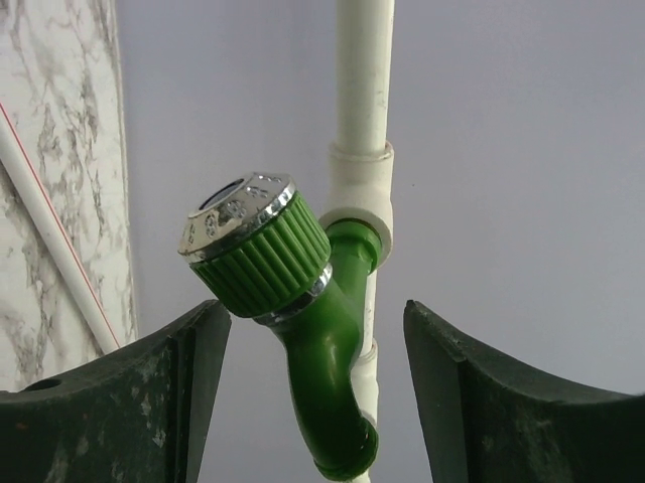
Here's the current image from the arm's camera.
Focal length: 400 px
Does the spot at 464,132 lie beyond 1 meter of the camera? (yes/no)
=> No.
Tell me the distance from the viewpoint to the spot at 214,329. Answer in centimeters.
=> 12.4
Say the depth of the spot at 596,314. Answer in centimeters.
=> 67.1
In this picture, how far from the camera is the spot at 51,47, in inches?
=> 19.6
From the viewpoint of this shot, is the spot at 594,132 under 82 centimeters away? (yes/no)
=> Yes.
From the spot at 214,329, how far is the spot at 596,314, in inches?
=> 29.4
